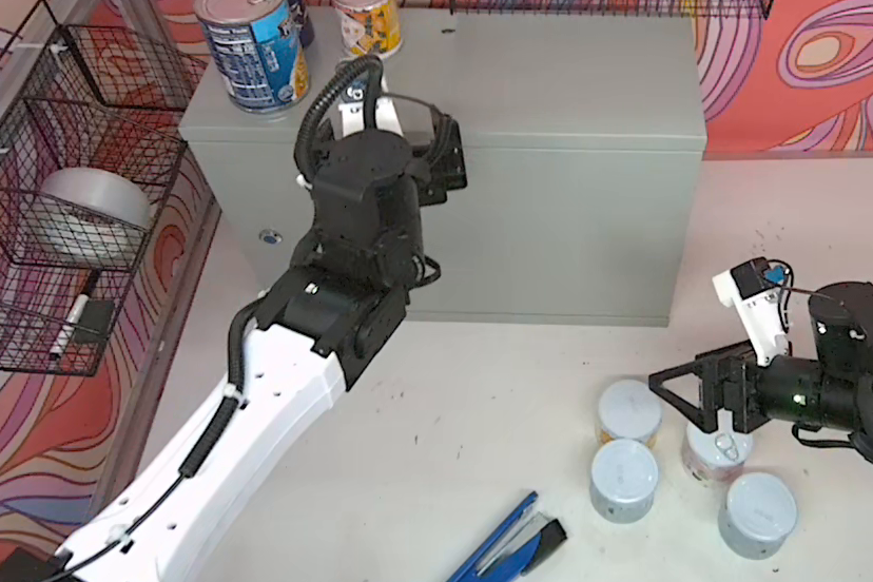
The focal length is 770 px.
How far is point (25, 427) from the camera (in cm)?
82.4
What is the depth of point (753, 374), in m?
0.676
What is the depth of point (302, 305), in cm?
53.1
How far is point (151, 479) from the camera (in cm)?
44.2
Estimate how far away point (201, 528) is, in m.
0.437
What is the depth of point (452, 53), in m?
0.881
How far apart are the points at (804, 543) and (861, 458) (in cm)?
32.7
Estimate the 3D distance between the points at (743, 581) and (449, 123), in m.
0.576
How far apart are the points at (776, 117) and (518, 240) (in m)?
0.473
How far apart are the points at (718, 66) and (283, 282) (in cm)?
81.7
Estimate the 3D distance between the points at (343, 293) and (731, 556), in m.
0.553
